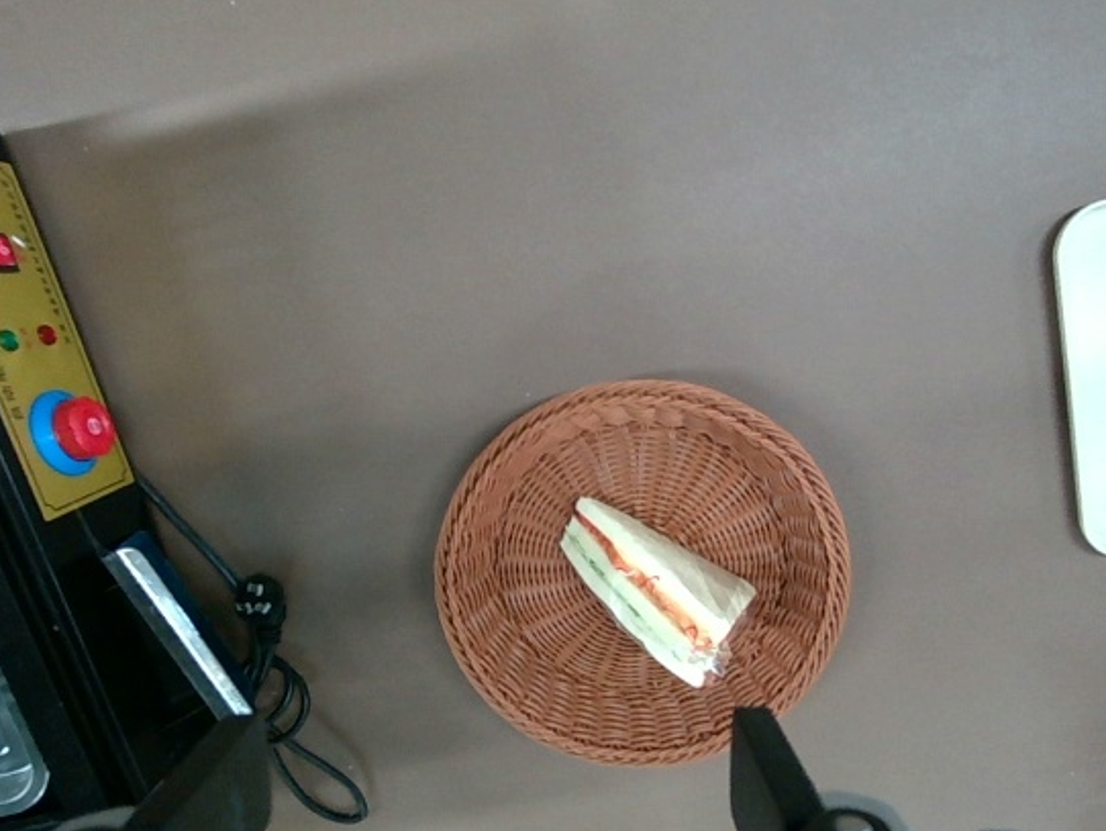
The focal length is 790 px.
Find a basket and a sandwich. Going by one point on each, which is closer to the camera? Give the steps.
Basket: pixel (498, 629), depth ≈ 59.8 cm
Sandwich: pixel (654, 591), depth ≈ 52.8 cm
Comparison: 52.8 < 59.8
Answer: sandwich
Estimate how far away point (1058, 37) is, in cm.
52.4
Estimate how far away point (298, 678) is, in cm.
63.9
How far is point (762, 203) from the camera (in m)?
0.552
